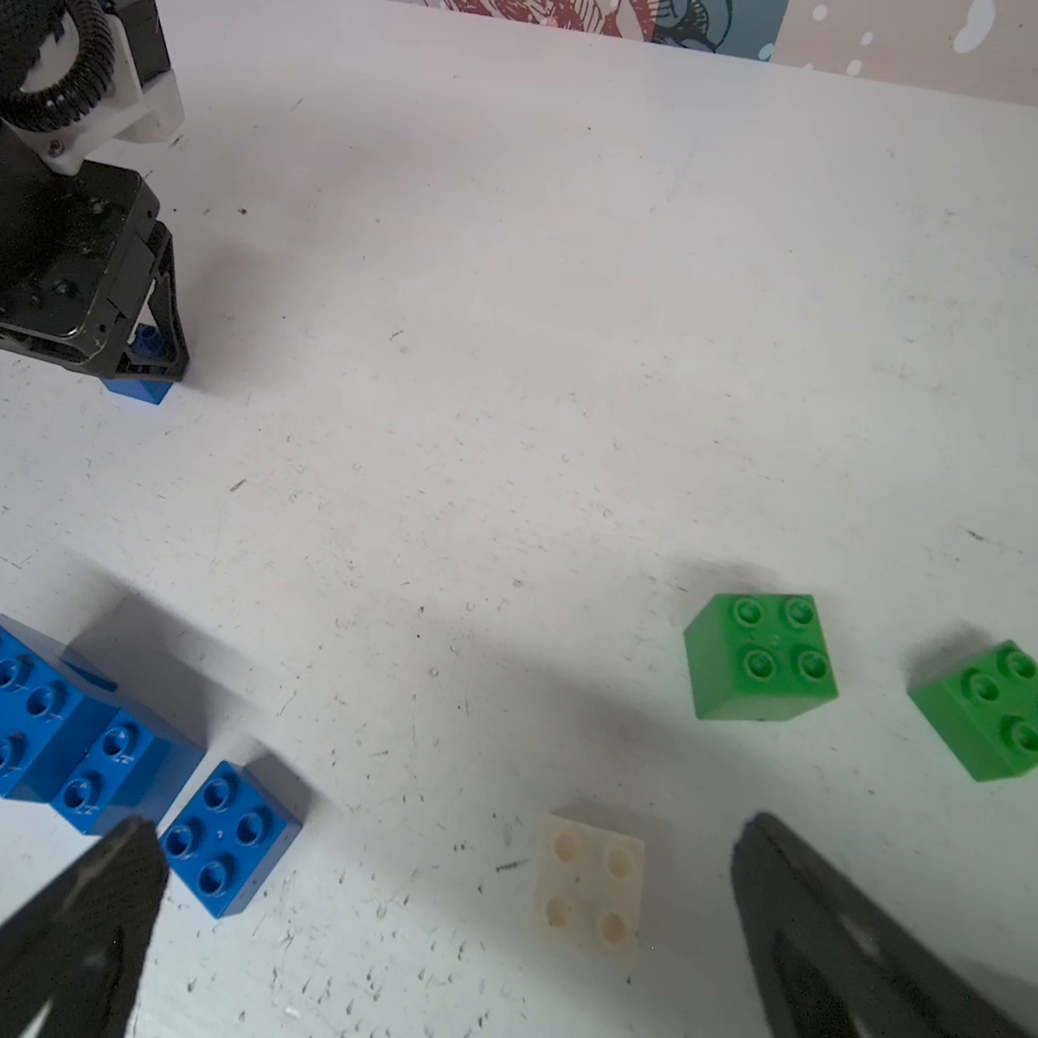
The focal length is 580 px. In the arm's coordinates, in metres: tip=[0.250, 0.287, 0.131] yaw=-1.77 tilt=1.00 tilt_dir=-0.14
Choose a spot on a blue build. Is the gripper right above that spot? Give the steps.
Blue build: pixel (1, 700)
Spot straight below the gripper: (483, 865)
Gap right in the picture ≈ -0.143 m
Gap up in the picture ≈ 0.040 m
Picture right, in the arm's axes = (cos(yaw), sin(yaw)) = (cos(-1.77), sin(-1.77)) = (-0.198, -0.980)
Picture up, in the arm's axes = (-sin(yaw), cos(yaw)) = (0.980, -0.198)
Move = gap right × picture right + gap up × picture up = -0.143 × (-0.198, -0.980) + 0.040 × (0.980, -0.198) = (0.068, 0.132) m
Target = tip + move = (0.250, 0.287) + (0.068, 0.132) = (0.318, 0.419) m
Length of the move = √(0.068² + 0.132²) = 0.148 m
Lined up (within 0.02 m)? 0.148 ≥ 0.02, so no
